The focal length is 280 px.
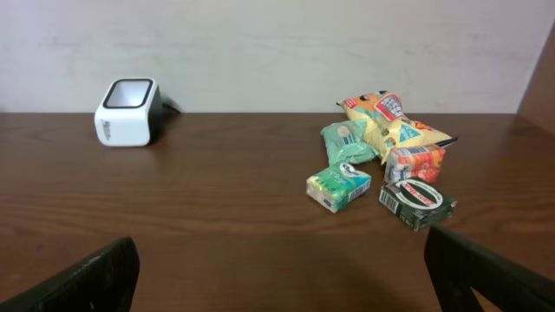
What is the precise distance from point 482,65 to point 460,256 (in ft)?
2.163

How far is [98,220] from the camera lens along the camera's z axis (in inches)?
13.15

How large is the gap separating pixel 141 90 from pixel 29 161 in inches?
8.14

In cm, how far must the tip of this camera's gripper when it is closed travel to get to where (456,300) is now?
5.5

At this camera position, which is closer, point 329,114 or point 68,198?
point 68,198

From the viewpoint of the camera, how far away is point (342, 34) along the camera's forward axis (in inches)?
21.14

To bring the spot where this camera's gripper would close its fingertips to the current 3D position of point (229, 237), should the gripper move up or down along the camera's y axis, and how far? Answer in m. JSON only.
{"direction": "down", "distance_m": 0.058}

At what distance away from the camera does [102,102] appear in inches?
18.80

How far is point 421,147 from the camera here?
0.387 meters

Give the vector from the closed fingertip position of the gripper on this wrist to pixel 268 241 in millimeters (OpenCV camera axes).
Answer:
(-7, 61, 216)

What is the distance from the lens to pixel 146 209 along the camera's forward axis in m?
0.353

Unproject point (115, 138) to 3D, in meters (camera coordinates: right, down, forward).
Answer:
(-0.272, -0.028, 0.478)

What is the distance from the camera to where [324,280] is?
0.886 ft

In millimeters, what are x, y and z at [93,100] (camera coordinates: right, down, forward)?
(-393, -116, 604)

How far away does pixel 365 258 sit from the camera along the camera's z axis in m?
0.292

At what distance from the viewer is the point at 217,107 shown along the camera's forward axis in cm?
61.3

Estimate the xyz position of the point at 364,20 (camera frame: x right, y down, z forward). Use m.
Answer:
(0.168, -0.253, 0.525)

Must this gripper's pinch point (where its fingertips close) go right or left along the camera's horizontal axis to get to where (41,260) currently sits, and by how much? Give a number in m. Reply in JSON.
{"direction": "left", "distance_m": 0.240}

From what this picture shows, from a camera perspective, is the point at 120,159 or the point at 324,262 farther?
the point at 120,159

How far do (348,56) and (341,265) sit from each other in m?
0.420

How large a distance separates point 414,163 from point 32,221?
480 mm

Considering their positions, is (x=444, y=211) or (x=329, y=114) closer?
(x=444, y=211)

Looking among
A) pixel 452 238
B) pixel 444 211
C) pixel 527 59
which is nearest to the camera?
pixel 452 238

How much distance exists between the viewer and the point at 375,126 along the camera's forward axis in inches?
18.90

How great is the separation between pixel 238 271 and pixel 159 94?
1.304 feet

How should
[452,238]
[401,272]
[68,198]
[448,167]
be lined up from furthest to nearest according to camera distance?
[448,167] → [68,198] → [401,272] → [452,238]

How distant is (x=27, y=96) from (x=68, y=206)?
0.411 meters
